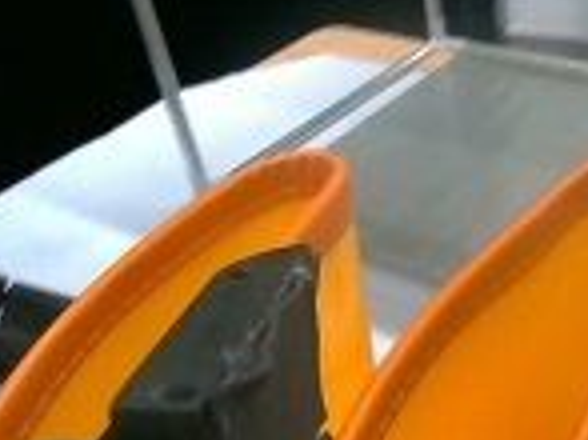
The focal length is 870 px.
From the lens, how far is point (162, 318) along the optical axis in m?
0.217

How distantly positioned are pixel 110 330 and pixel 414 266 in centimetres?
30.3

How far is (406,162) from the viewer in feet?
1.919

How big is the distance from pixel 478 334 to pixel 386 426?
36 mm

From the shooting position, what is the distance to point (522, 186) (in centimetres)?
53.0

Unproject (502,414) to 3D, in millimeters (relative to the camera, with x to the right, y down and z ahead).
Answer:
(47, 44, 191)

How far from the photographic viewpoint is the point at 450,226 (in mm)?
513

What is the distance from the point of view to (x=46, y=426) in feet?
0.630

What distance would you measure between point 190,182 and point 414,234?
6.24 inches

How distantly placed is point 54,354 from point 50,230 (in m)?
0.440

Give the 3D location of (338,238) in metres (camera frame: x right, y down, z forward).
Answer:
(0.012, 0.005, 0.227)

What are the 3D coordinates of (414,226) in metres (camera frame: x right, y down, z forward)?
(0.074, 0.004, 0.522)

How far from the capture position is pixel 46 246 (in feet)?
1.989

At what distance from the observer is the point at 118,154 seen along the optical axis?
2.274 ft

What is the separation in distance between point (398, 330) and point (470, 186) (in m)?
0.132

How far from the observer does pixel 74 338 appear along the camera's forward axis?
199 millimetres

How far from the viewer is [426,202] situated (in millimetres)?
541
